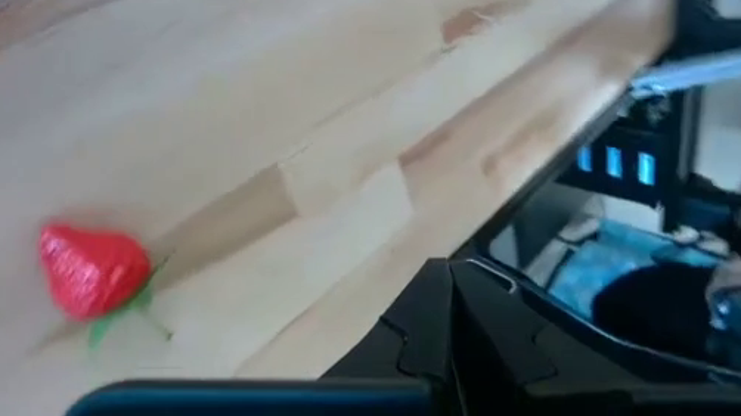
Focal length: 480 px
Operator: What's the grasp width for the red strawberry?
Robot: 33 mm
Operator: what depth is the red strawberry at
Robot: 159 mm
